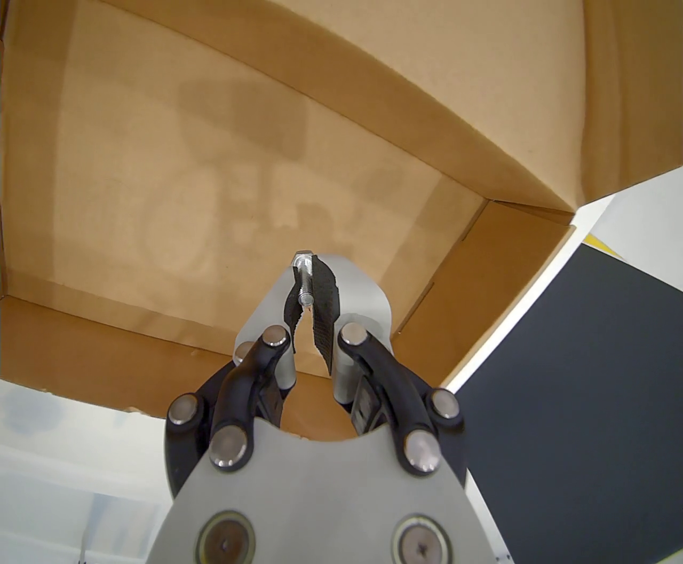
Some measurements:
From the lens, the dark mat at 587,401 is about 0.511 m away.
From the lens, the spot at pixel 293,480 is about 0.053 m away.
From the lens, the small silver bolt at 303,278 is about 0.127 m away.
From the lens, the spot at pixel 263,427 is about 0.063 m away.
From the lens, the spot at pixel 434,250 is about 0.198 m away.
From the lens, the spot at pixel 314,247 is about 0.187 m away.
